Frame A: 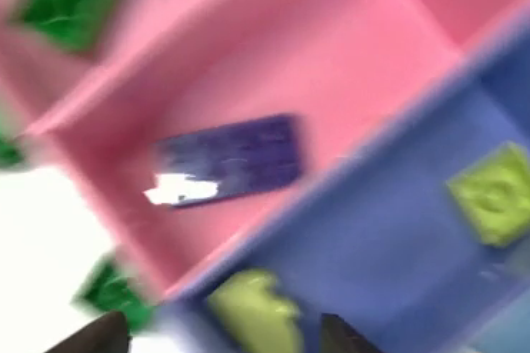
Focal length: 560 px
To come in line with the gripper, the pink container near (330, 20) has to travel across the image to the left.
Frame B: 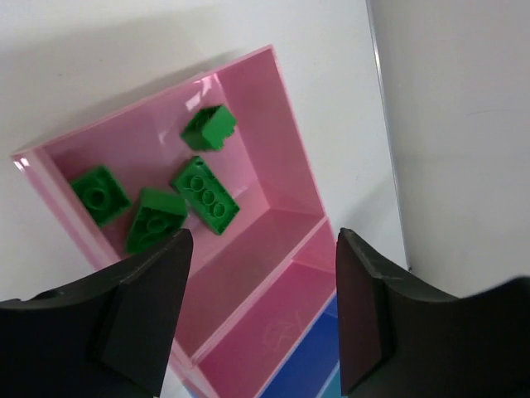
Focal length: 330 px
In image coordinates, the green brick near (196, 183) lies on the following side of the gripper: left.
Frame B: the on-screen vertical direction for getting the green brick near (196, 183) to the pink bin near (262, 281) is down
